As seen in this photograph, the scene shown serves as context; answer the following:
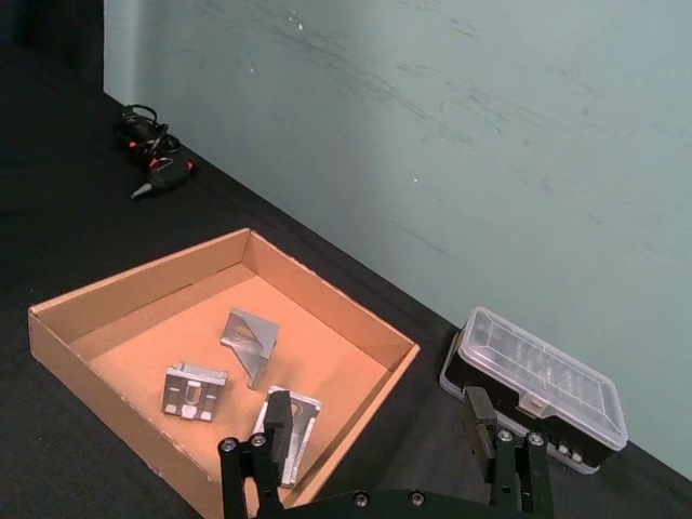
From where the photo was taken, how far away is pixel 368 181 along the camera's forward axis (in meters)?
0.79

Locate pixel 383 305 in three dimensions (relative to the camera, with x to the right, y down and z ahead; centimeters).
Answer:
(4.2, 5.0, 47.1)

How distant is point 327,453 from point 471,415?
173 mm

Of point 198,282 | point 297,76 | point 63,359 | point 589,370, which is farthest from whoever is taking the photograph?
point 297,76

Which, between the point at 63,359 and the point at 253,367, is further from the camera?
the point at 253,367

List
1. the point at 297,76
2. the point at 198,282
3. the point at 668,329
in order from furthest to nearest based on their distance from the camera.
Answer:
the point at 297,76 > the point at 668,329 > the point at 198,282

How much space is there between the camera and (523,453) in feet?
0.44

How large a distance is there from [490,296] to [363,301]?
0.36 meters

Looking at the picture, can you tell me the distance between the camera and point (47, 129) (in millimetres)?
507

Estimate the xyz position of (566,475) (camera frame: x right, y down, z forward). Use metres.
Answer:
(0.191, 0.186, 0.365)

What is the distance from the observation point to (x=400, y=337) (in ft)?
1.23

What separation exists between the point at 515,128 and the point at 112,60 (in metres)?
0.89

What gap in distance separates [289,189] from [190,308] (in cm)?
56.7

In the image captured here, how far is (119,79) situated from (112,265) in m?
0.84

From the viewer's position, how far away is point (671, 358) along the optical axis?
24.67 inches

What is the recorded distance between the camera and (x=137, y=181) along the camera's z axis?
19.25 inches

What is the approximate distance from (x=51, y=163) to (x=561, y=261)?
69.6 cm

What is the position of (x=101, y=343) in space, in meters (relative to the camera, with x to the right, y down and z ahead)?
(-0.172, 0.058, 0.298)

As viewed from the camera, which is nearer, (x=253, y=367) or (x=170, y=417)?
(x=170, y=417)

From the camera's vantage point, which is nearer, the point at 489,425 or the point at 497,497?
the point at 497,497

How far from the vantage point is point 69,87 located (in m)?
0.62

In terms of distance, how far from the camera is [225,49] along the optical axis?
0.87 m

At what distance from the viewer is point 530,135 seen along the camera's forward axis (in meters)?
0.63
